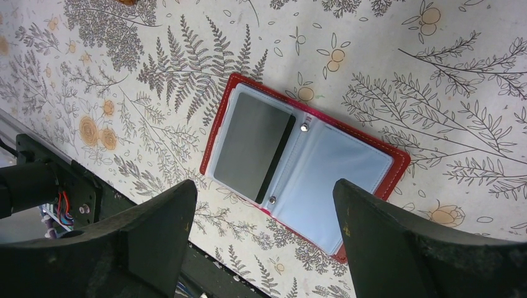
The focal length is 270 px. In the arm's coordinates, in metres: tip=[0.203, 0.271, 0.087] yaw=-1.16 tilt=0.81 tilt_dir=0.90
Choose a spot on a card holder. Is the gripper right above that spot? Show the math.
Card holder: at (310, 151)
Spot straight below the gripper: (307, 159)
Offset right in the image ≈ 0.002 m
Offset up in the image ≈ 0.007 m
Image right, in the arm's axes = (cos(yaw), sin(yaw)) = (cos(-1.16), sin(-1.16)) = (0.399, -0.917)
Image up, in the arm's axes = (-sin(yaw), cos(yaw)) = (0.917, 0.399)
Move = offset right × image right + offset up × image up = 0.002 × (0.399, -0.917) + 0.007 × (0.917, 0.399) = (0.007, 0.001) m
Target = tip + move = (0.203, 0.271) + (0.007, 0.001) = (0.210, 0.272) m
Distance to move = √(0.007² + 0.001²) = 0.007 m
Lined up (within 0.02 m)? 0.007 < 0.02, so yes
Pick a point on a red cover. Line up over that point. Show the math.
Red cover: at (399, 155)
Spot straight below the gripper: (307, 159)
Offset right in the image ≈ 0.066 m
Offset up in the image ≈ 0.008 m
Image right, in the arm's axes = (cos(yaw), sin(yaw)) = (cos(-1.16), sin(-1.16)) = (0.399, -0.917)
Image up, in the arm's axes = (-sin(yaw), cos(yaw)) = (0.917, 0.399)
Move = offset right × image right + offset up × image up = 0.066 × (0.399, -0.917) + 0.008 × (0.917, 0.399) = (0.034, -0.057) m
Target = tip + move = (0.203, 0.271) + (0.034, -0.057) = (0.237, 0.214) m
Distance to move = √(0.034² + (-0.057)²) = 0.066 m
Lined up before the move (within 0.02 m)? 0.066 ≥ 0.02, so no
